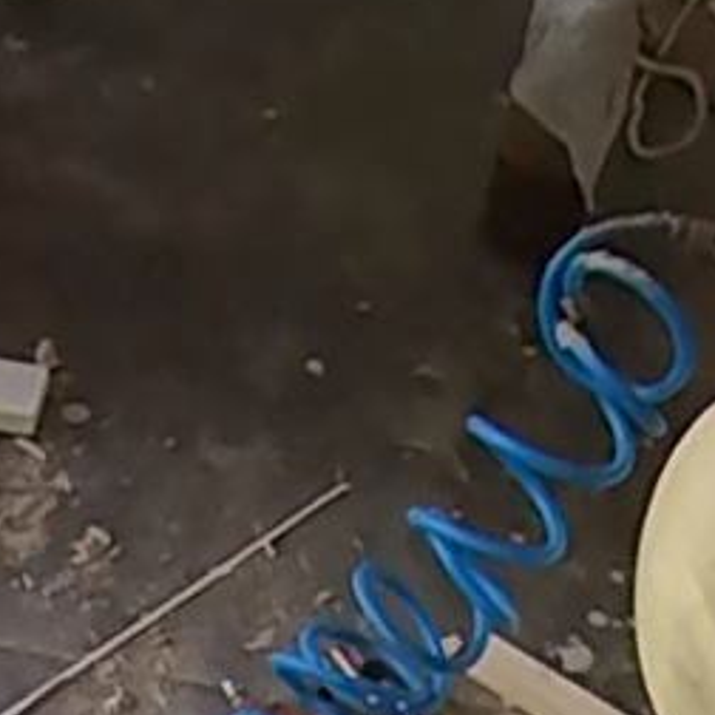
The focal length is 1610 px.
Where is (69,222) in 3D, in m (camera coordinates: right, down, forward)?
(-0.226, -0.106, 1.274)

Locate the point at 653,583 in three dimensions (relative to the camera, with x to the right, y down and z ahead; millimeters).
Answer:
(169, 130, 939)

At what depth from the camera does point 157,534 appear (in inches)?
41.49

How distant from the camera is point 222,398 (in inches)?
45.54

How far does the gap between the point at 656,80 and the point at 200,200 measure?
0.500 m

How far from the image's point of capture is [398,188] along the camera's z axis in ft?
4.499

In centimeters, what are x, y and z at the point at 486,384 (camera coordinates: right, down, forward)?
(9.5, 2.1, 122.1)

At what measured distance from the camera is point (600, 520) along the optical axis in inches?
44.81

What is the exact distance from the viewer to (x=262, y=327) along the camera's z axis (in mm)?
1216

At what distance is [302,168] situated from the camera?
1.378 metres

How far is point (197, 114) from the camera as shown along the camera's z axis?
4.688 feet

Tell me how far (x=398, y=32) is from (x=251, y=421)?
1.696 feet

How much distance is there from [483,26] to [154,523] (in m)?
0.644

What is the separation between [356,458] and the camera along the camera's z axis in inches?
45.06

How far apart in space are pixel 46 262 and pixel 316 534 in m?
0.324

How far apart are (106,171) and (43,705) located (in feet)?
1.799

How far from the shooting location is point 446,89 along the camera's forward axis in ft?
4.742
